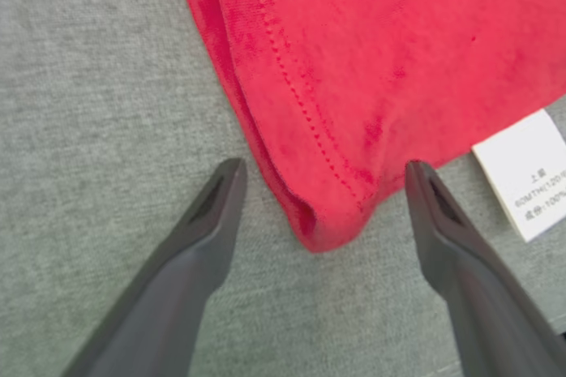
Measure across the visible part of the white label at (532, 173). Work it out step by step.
True size ≈ 3.1 cm
Opposite edges: (508, 128), (559, 222)
Apparent size = √((559 - 508)² + (222 - 128)²) = 107 px
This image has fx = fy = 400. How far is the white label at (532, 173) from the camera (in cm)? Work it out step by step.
Depth = focal length · true size / apparent size = 400 · 3.1 / 107 = 11.6 cm
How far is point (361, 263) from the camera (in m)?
0.111
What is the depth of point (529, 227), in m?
0.113
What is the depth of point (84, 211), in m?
0.090
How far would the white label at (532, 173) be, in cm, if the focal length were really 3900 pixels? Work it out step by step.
Depth = focal length · true size / apparent size = 3900 · 3.1 / 107 = 113.0 cm
